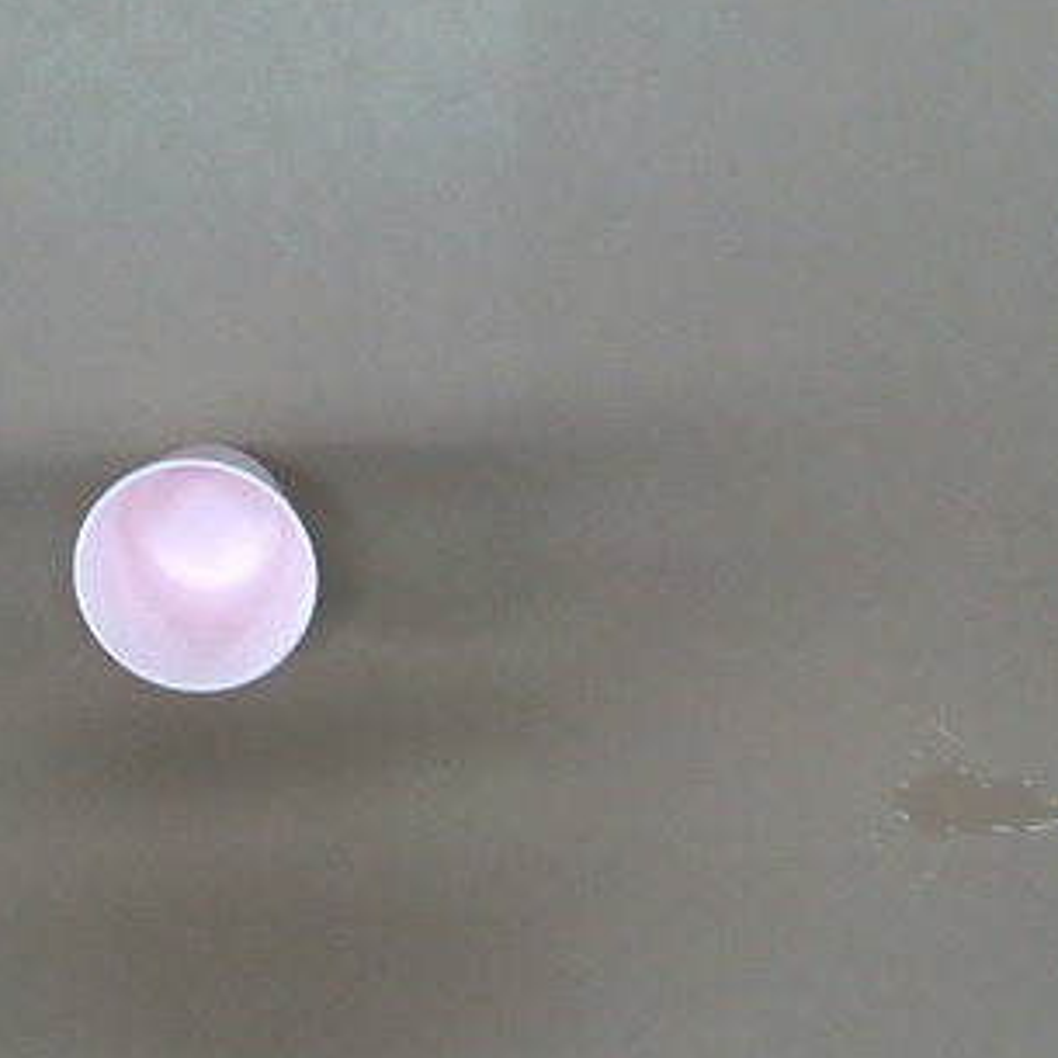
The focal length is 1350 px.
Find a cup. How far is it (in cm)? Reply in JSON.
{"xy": [195, 570], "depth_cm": 50.1}
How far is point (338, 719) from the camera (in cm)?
53.6
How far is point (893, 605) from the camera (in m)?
0.54
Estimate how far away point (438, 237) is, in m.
0.47
